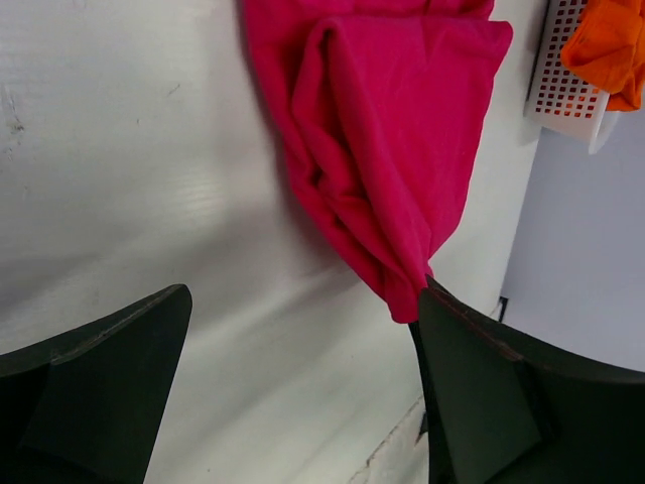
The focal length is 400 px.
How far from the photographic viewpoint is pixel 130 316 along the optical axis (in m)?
0.11

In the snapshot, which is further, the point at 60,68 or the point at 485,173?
the point at 485,173

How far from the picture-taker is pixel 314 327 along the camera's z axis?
1.013 feet

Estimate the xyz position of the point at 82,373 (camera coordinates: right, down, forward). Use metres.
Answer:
(-0.050, 0.027, 0.083)

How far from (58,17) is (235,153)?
8.9cm

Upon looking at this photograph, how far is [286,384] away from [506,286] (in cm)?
76.1

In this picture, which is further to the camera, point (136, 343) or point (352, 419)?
point (352, 419)

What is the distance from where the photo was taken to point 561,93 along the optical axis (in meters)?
0.54

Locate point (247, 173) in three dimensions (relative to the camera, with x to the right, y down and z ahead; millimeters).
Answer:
(-38, -40, 212)

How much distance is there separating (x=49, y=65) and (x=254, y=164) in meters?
0.10

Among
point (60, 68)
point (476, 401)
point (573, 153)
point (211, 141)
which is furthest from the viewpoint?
point (573, 153)

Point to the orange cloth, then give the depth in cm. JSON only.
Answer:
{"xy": [610, 50], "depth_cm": 46.3}

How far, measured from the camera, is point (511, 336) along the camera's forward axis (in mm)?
94

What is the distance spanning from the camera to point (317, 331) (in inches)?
12.40

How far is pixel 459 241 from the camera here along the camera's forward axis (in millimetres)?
533

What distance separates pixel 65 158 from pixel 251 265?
0.11m

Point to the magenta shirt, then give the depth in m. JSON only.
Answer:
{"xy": [383, 151], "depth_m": 0.196}

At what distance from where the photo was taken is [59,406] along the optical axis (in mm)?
76

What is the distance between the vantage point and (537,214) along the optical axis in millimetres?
819
